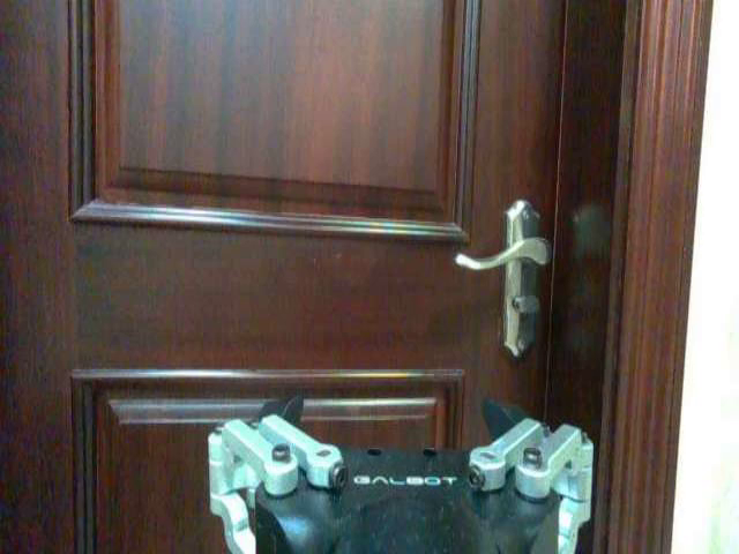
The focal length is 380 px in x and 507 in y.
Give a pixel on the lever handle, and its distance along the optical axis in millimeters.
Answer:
(508, 256), 442 millimeters

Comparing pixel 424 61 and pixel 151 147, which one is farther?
pixel 424 61

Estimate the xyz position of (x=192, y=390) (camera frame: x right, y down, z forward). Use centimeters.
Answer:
(-21.3, 9.5, 43.9)

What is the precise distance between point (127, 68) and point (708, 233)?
661 millimetres

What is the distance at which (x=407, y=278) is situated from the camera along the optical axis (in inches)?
18.53

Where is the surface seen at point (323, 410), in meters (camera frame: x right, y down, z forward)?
(-0.063, 0.119, 0.465)

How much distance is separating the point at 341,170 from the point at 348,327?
142 millimetres

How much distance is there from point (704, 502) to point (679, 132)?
0.323 metres

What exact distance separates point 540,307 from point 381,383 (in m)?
0.221

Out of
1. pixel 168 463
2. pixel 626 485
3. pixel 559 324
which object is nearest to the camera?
pixel 626 485

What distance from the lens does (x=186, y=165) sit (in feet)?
1.397

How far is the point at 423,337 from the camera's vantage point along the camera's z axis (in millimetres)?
478

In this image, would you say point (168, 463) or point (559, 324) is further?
point (559, 324)

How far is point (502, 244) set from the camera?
0.489 metres

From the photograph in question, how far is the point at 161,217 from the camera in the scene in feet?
1.390

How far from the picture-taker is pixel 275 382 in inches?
17.85

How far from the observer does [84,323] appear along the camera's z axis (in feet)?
1.370

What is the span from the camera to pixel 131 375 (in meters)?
0.428
